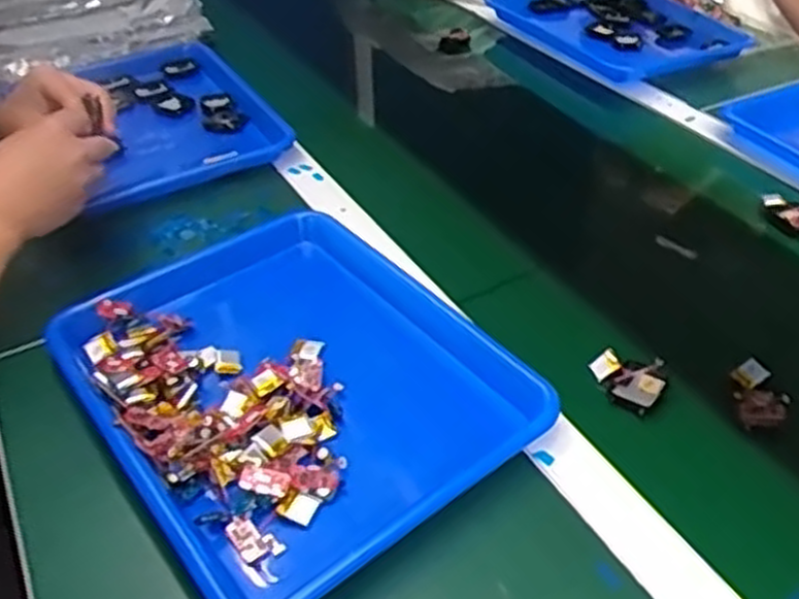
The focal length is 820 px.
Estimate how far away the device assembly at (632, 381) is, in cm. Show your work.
Edge pixels: (589, 362), (662, 397)
Physical size ~ 5.9 cm
Size in pixels = sqrt((662 - 589)**2 + (397 - 362)**2) = 81 px
Distance from the camera = focal length * physical size / size in pixels = 820 * 5.9 / 81 = 59.7 cm
